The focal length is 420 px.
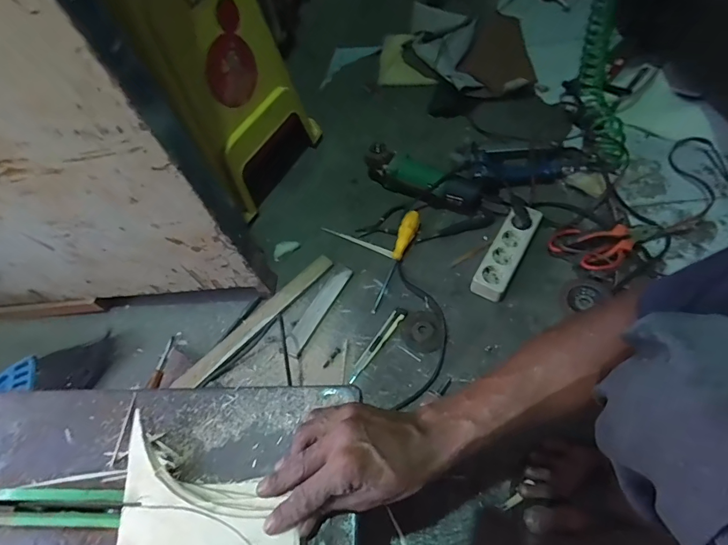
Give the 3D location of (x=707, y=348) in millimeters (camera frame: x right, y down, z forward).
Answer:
(185, 41, 225)

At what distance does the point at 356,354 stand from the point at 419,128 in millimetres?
556

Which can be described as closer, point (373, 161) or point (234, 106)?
point (234, 106)

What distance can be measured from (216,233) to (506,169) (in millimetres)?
602

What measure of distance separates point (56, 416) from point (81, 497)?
3.89 inches

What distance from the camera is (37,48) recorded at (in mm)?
375

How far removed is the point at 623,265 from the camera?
75.8 cm

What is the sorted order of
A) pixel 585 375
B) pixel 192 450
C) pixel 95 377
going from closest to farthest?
pixel 585 375
pixel 192 450
pixel 95 377

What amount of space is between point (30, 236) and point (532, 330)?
0.801 meters

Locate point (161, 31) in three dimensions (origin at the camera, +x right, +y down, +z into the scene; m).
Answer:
(-0.296, -0.352, 0.609)

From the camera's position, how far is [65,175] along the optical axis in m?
0.505

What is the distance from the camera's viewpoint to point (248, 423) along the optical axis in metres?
0.423

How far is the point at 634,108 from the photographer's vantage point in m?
0.982

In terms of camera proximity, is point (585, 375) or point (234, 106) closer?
point (585, 375)

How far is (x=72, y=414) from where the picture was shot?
0.451m

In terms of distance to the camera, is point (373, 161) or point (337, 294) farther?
point (373, 161)

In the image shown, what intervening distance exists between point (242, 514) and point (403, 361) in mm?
384

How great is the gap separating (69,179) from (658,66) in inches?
51.54

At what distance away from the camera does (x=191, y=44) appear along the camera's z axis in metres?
0.656

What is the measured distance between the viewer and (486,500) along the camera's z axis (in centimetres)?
57.2

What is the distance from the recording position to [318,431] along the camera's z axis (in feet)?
1.213

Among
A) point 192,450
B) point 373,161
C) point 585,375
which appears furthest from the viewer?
point 373,161

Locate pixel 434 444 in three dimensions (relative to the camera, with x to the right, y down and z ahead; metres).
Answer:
(0.059, 0.145, 0.352)
